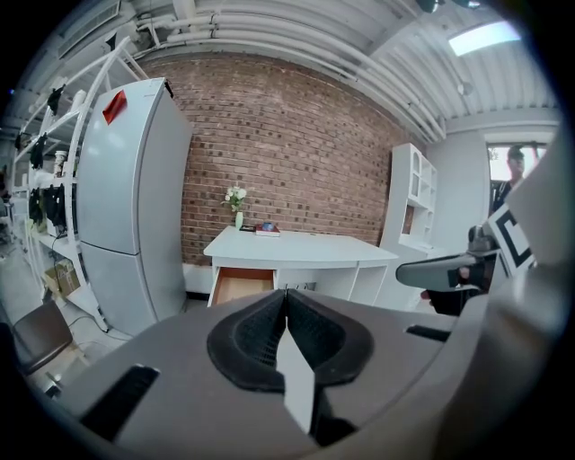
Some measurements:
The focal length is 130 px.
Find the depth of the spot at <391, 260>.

137.0 cm, roughly.

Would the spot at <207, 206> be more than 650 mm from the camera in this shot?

yes

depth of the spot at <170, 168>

Roughly 64.4 cm from the viewpoint.

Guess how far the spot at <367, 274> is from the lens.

I'd estimate 104.3 cm.

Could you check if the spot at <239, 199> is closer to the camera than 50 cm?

no

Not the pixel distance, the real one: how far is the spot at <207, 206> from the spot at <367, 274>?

145.9 cm

